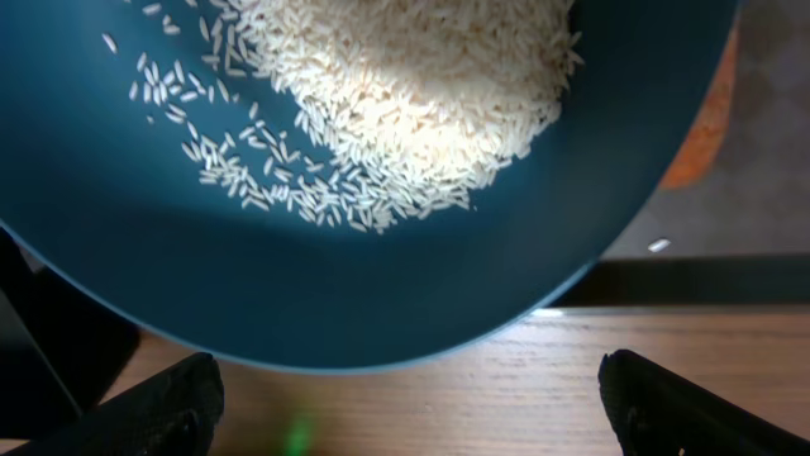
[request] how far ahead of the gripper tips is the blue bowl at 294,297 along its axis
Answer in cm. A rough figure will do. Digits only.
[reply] 5
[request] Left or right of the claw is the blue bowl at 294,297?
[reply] left
